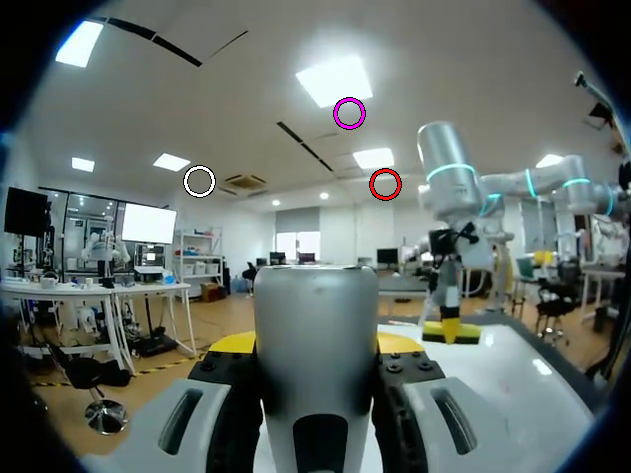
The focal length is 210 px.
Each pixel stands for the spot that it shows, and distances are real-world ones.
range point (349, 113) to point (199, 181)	338cm.
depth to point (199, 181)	379cm.
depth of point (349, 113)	209cm.
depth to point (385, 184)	428cm.
